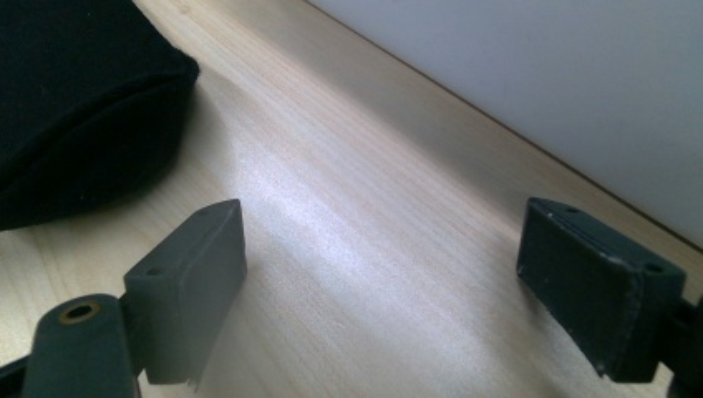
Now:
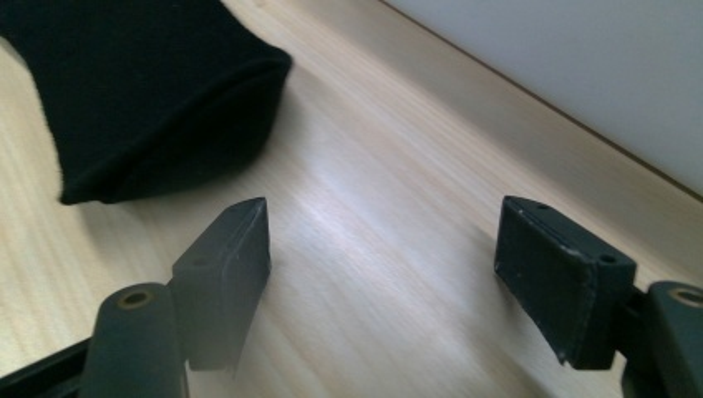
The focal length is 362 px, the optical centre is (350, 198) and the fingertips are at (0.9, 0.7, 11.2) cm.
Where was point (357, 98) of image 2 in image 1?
[277, 107]
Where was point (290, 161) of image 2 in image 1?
[202, 177]
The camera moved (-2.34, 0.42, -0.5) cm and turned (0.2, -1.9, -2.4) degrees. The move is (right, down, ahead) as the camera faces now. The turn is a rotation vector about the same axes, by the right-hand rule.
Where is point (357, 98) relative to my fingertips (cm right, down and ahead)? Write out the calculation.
Same point in image 1: (277, 107)
Lens distortion: small
With the camera's turn undone = (277, 107) rotated by (-0.2, 1.9, 2.4) degrees = (293, 106)
Parallax in x = 293 - 357 = -64 px
Pixels from centre = 293 - 350 = -57 px
Depth = (focal length * move right - pixels from centre * move ahead) / parallax = (362 * (-2.34) - (-57) * (-0.5)) / (-64) = (-847.08 - 28.5) / (-64) = -875.58 / (-64) = 13.7 cm
Right of the camera = (x - centre x) * depth / focal length = (357 - 350) * 13.7 / 362 = 0.3 cm
Down from the camera = (y - centre y) * depth / focal length = (98 - 198) * 13.7 / 362 = -3.8 cm
From the fingertips = (right, down, depth) - fingertips = (0.3, -3.8, 13.7) - (0.9, 0.7, 11.2) = (-0.6, -4.5, 2.5) cm
Between the fingers? no
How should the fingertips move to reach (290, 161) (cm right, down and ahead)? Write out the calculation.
Same point in image 1: (202, 177)
Lens distortion: small
With the camera's turn undone = (202, 177) rotated by (-0.2, 1.9, 2.4) degrees = (217, 173)
Parallax in x = 217 - 290 = -73 px
Pixels from centre = 217 - 350 = -133 px
Depth = (focal length * move right - pixels from centre * move ahead) / parallax = (362 * (-2.34) - (-133) * (-0.5)) / (-73) = (-847.08 - 66.5) / (-73) = -913.58 / (-73) = 12.5 cm
Right of the camera = (x - centre x) * depth / focal length = (290 - 350) * 12.5 / 362 = -2.1 cm
Down from the camera = (y - centre y) * depth / focal length = (161 - 198) * 12.5 / 362 = -1.3 cm
From the fingertips = (right, down, depth) - fingertips = (-2.1, -1.3, 12.5) - (0.9, 0.7, 11.2) = (-3.0, -2.0, 1.3) cm
Between the fingers? no
